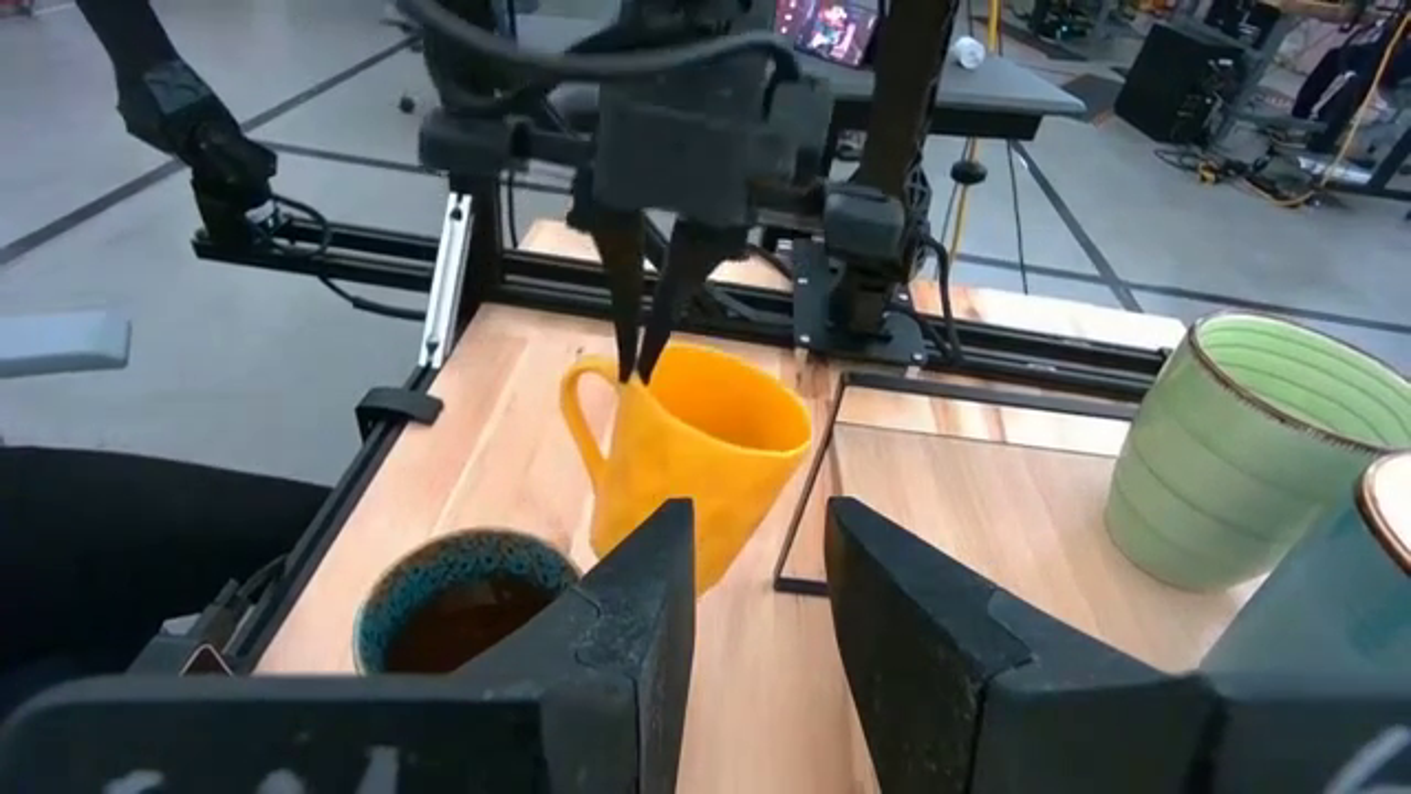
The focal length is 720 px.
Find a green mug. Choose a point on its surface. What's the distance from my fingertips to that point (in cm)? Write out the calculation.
Where the fingertips would meet: at (769, 523), depth ≈ 10.9 cm
Green mug: at (1266, 477), depth ≈ 26.7 cm
Ahead = object depth - fingertip depth = 26.7 - 10.9 = 15.8 cm
Right of the fingertips ≈ 20.3 cm
Down from the fingertips ≈ 1.0 cm
Distance = √(ahead² + right² + down²) = √(15.8² + 20.3² + 1.0²) = 25.7 cm
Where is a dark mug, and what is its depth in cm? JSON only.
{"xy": [468, 587], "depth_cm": 35.2}
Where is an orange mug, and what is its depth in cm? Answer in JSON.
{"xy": [722, 453], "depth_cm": 29.5}
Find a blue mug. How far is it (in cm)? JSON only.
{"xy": [1326, 618], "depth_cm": 20.8}
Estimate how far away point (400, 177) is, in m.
2.701
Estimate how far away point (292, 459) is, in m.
1.553
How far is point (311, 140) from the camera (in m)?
2.860
